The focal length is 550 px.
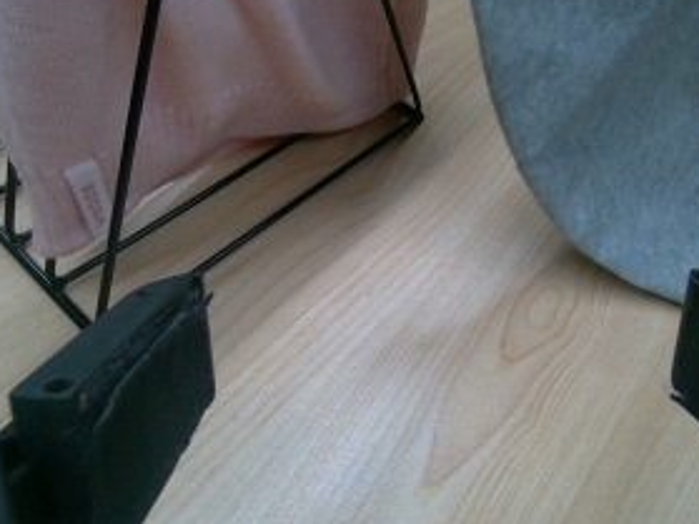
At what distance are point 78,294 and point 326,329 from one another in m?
0.10

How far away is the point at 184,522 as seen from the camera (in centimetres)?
16.8

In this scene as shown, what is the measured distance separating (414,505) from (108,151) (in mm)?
152

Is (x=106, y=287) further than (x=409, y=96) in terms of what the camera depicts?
No

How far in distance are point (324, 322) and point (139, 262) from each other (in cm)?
8.2

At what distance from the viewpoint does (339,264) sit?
9.11 inches

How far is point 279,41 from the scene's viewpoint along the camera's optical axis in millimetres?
195

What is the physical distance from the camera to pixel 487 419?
0.19 meters

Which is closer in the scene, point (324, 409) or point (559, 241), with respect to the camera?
point (324, 409)

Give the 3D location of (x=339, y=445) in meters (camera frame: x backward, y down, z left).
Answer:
(-0.184, 0.062, 0.003)

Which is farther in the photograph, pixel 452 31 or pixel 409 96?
pixel 452 31

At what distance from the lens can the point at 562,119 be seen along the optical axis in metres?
0.19

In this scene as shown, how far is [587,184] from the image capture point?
21.6 centimetres

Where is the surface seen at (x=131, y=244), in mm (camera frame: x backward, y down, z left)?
(-234, -7, 91)

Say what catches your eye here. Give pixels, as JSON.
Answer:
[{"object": "grey hat", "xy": [615, 116]}]

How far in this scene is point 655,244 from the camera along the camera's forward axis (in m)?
0.23

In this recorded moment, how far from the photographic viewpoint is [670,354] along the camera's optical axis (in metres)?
0.21

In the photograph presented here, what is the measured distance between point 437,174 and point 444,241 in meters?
0.04
